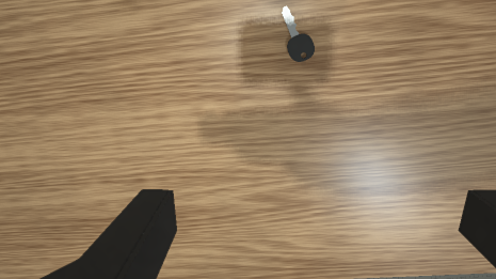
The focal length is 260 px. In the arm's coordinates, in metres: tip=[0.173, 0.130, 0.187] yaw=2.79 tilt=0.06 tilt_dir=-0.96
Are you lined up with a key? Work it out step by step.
Key: at (297, 40)
Spot straight below the gripper: (293, 111)
Gap right in the image ≈ -0.001 m
Gap up in the image ≈ 0.051 m
Image right, in the arm's axes = (cos(yaw), sin(yaw)) = (cos(2.79), sin(2.79)) = (-0.939, 0.344)
Image up, in the arm's axes = (-sin(yaw), cos(yaw)) = (-0.344, -0.939)
Move = gap right · image right + gap up · image up = -0.001 · (-0.939, 0.344) + 0.051 · (-0.344, -0.939) = (-0.017, -0.048) m
Target = tip + move = (0.173, 0.130) + (-0.017, -0.048) = (0.156, 0.082) m
Length of the move = √((-0.017)² + (-0.048)²) = 0.051 m
Lined up (within 0.02 m)? 0.051 ≥ 0.02, so no
